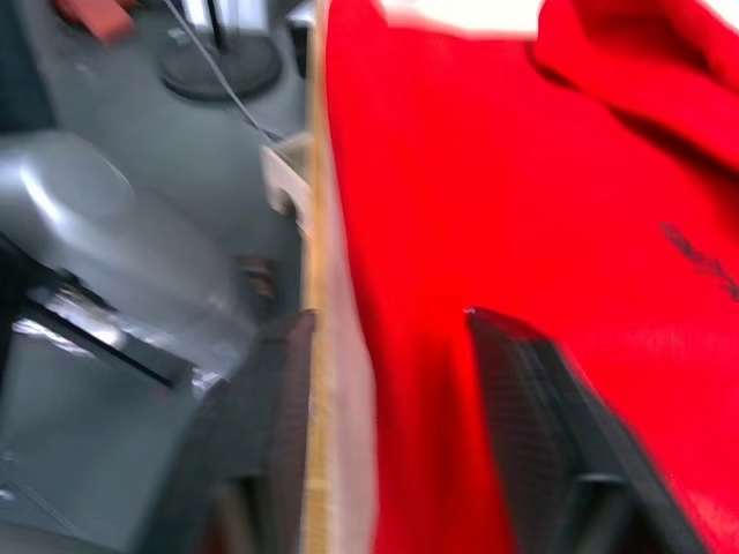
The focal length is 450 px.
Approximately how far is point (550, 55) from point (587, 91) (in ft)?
0.069

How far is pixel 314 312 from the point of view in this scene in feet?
0.325

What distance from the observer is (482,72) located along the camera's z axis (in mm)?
172

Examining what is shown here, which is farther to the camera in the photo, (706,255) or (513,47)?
(513,47)

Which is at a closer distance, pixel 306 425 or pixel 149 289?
pixel 306 425

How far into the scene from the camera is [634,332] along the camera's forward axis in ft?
0.358

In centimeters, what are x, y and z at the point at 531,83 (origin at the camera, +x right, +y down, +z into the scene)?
(6.2, -7.3, 17.2)

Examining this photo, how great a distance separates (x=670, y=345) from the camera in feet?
0.353

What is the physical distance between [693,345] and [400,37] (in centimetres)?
13.9

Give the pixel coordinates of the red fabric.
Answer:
[520,173]

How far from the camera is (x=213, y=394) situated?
0.233 feet

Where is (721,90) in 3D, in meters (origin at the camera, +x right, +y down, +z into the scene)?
(0.121, -0.063, 0.155)

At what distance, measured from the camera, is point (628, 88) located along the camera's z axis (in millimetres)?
164

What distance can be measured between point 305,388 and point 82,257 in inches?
11.78

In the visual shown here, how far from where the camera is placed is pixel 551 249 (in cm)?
12.4

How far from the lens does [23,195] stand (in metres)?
0.288

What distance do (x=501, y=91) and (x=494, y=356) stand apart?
121mm
